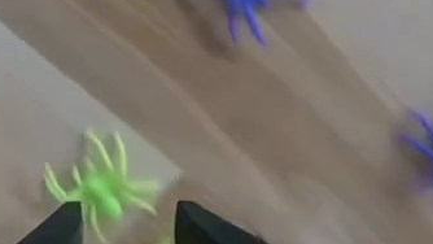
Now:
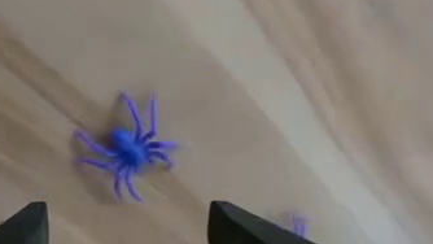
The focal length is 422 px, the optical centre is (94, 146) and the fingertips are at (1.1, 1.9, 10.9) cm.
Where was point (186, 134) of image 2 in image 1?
out of view
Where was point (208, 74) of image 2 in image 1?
out of view
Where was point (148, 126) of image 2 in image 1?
out of view
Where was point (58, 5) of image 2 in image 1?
out of view
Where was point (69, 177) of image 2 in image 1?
[170, 10]
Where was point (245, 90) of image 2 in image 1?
out of view
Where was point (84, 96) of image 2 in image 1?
out of view
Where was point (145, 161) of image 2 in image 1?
out of view
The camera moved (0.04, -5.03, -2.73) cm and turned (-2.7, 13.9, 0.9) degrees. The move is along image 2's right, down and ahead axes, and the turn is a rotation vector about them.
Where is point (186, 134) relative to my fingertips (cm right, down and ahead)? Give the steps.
Match in image 1: out of view, so can't triangulate
Estimated depth: about 13.9 cm
Right of the camera = (x - centre x) * depth / focal length = (186 - 94) * 13.9 / 422 = 3.0 cm
Down from the camera = (y - centre y) * depth / focal length = (134 - 146) * 13.9 / 422 = -0.4 cm
From the fingertips = (right, down, depth) - fingertips = (3.0, -0.4, 13.9) - (1.1, 1.9, 10.9) = (1.9, -2.3, 3.0) cm
Between the fingers? no
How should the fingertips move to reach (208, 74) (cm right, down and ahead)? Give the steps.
Match in image 1: out of view, so can't triangulate
Estimated depth: about 13.2 cm
Right of the camera = (x - centre x) * depth / focal length = (208 - 94) * 13.2 / 422 = 3.6 cm
Down from the camera = (y - centre y) * depth / focal length = (74 - 146) * 13.2 / 422 = -2.3 cm
From the fingertips = (right, down, depth) - fingertips = (3.6, -2.3, 13.2) - (1.1, 1.9, 10.9) = (2.5, -4.2, 2.3) cm
Between the fingers? no
